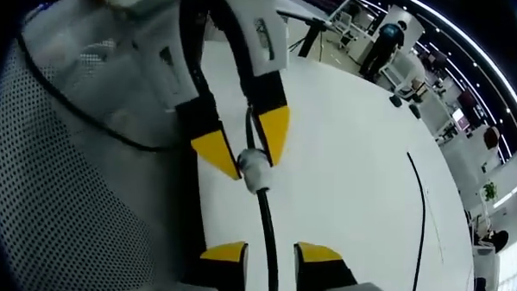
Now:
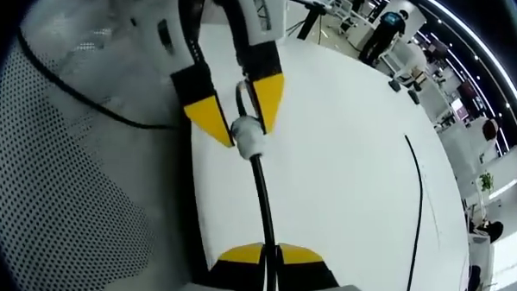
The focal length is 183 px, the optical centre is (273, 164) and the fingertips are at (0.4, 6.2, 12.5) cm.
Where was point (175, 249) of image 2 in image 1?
[179, 263]
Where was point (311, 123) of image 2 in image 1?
[314, 145]
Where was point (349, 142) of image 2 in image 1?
[352, 163]
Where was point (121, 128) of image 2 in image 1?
[125, 148]
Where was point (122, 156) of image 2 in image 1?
[127, 175]
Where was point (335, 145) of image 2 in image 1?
[337, 166]
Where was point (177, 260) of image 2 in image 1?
[180, 274]
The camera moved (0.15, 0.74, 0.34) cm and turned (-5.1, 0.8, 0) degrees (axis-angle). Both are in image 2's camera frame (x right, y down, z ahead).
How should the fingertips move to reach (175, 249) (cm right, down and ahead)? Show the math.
In image 1: (179, 263)
Lens distortion: too large to triangulate
Estimated depth ≈ 15.5 cm
Right of the camera ≈ -10.2 cm
Down from the camera ≈ 8.8 cm
Offset = (right, down, depth) - fingertips = (-10.2, 8.8, 15.5) - (0.4, 6.2, 12.5) = (-10.6, 2.6, 3.0) cm
Is that point where the fingertips would close? no
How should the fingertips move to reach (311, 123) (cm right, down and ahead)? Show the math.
In image 1: (314, 145)
Lens distortion: small
Without the rotation = (314, 145) rotated by (5.1, -0.8, 0) degrees = (312, 128)
Disparity in y = 128 - 123 = 5 px, too small to triangulate
Estimated depth ≈ 30.2 cm
Right of the camera ≈ 6.4 cm
Down from the camera ≈ -7.1 cm
Offset = (right, down, depth) - fingertips = (6.4, -7.1, 30.2) - (0.4, 6.2, 12.5) = (6.0, -13.3, 17.7) cm
Is that point where the fingertips would close? no
